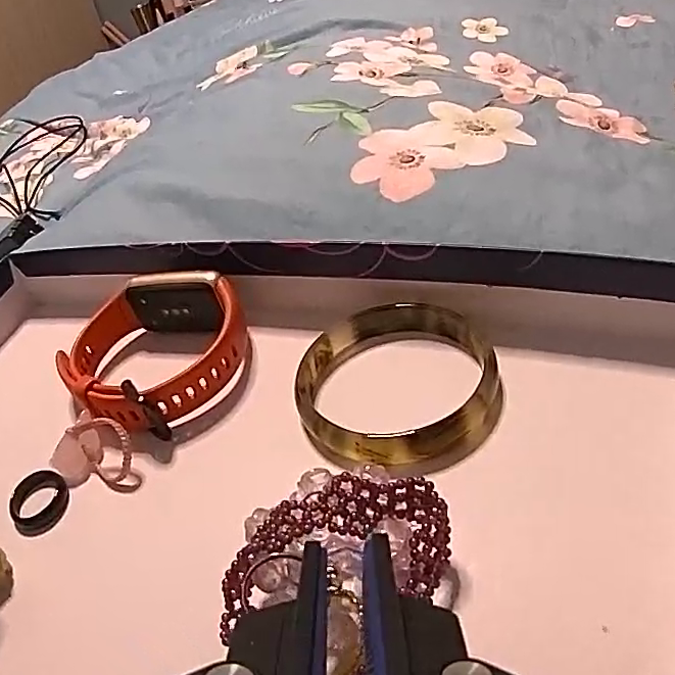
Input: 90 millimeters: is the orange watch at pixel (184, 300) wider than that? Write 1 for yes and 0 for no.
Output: 0
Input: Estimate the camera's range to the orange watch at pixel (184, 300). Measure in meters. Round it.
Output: ~0.22 meters
